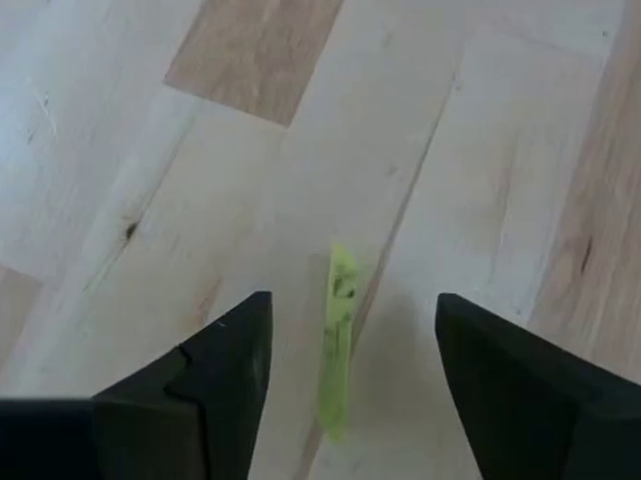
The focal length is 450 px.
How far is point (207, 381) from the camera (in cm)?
6.5
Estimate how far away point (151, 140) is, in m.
0.146
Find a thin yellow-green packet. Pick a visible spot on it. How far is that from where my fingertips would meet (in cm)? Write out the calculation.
Where the fingertips would meet: at (357, 311), depth ≈ 10.9 cm
Thin yellow-green packet: at (342, 295), depth ≈ 13.2 cm
Forward = object depth - fingertip depth = 13.2 - 10.9 = 2.3 cm
Right of the fingertips ≈ -0.2 cm
Down from the fingertips ≈ -0.1 cm
Total distance = √(forward² + right² + down²) = √(2.3² + (-0.2)² + (-0.1)²) = 2.3 cm
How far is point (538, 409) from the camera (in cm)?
6.5
